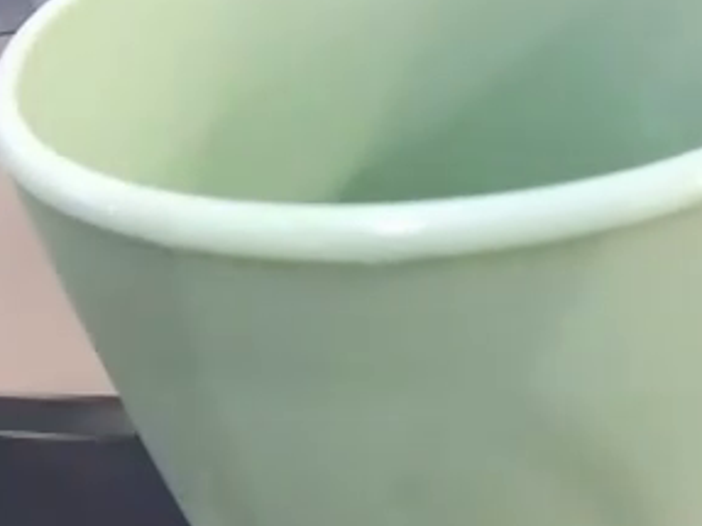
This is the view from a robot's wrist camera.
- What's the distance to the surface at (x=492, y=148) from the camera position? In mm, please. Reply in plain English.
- Roughly 122mm from the viewpoint.
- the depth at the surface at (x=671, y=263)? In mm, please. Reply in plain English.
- 53mm, roughly.
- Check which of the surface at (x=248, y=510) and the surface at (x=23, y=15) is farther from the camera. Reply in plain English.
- The surface at (x=23, y=15) is the more distant one.
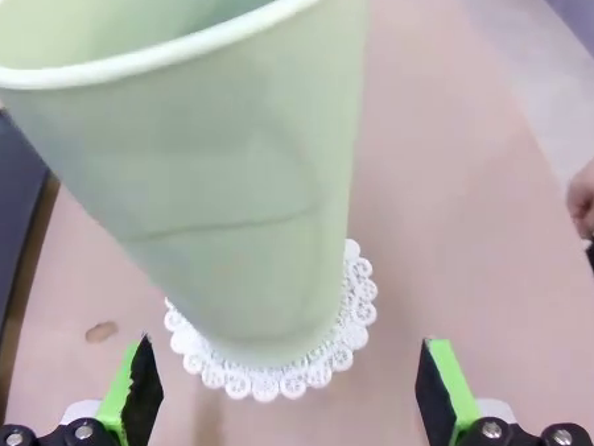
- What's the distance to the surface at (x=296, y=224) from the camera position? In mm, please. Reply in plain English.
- Roughly 109mm from the viewpoint.
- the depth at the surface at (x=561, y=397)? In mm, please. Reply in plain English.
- 172mm, roughly.
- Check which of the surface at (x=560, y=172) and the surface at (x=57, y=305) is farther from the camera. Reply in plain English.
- The surface at (x=560, y=172) is the more distant one.
